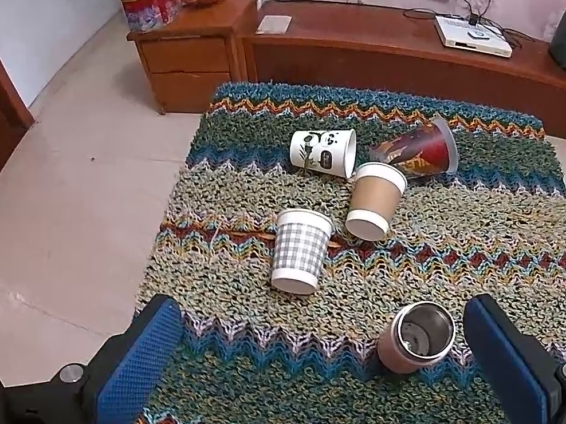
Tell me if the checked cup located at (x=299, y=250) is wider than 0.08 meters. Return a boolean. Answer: False
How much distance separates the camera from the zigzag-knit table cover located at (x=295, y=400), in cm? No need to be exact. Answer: 35 centimeters.
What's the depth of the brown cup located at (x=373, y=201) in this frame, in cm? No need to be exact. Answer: 43 centimeters.
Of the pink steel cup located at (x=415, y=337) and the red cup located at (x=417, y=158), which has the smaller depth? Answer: The pink steel cup.
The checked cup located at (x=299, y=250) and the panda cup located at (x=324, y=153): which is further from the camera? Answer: The panda cup.
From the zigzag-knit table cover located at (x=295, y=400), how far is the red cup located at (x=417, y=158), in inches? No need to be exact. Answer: 14 inches.
